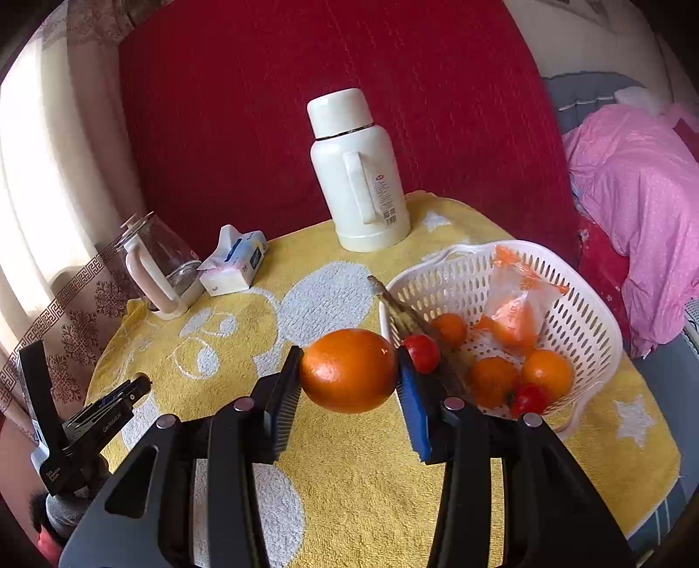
The range from the camera to the surface at (250, 418) is 7 centimeters.
The depth of the surface at (438, 493) is 14 centimeters.
Along the camera's viewing axis, the surface at (502, 204) is 83 centimeters out.
Relative to the camera, the surface at (460, 400) sits at a depth of 8 centimeters.
